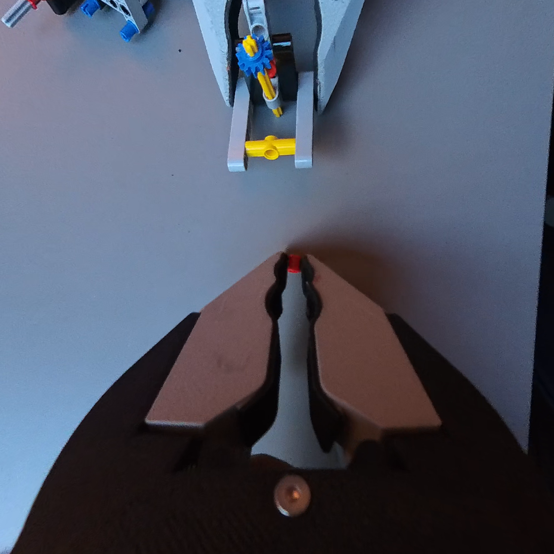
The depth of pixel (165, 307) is 16 centimetres.
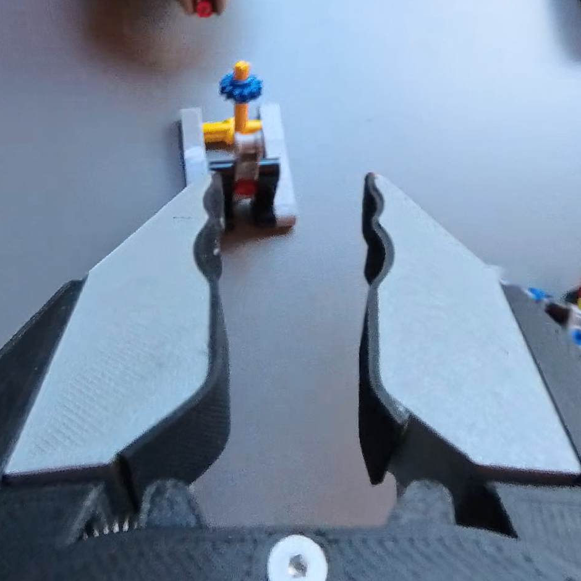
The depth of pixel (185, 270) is 10 centimetres.
